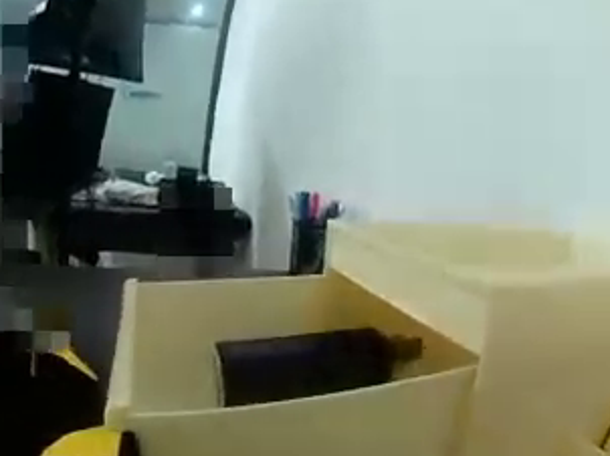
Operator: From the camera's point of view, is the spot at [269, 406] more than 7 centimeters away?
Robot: Yes
